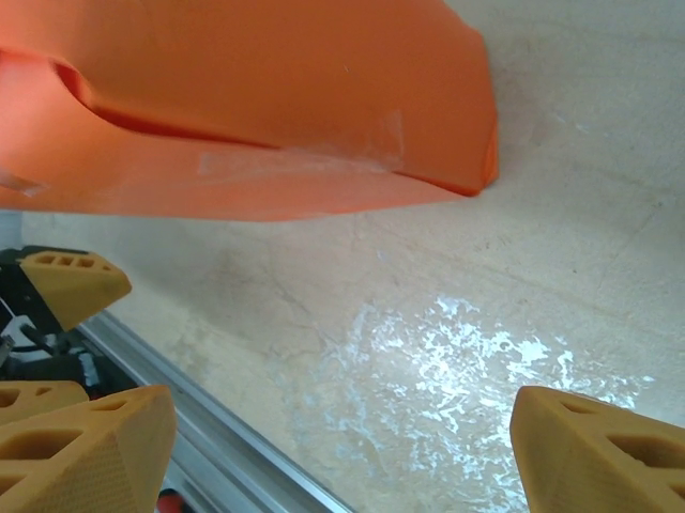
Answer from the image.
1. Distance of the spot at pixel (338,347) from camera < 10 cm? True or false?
False.
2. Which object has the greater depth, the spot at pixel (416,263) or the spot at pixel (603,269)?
The spot at pixel (416,263).
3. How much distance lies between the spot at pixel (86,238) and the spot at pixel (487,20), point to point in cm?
44.4 cm.
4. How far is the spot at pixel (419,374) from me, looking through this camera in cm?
20.1 cm.
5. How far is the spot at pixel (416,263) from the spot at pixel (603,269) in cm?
7.6 cm.
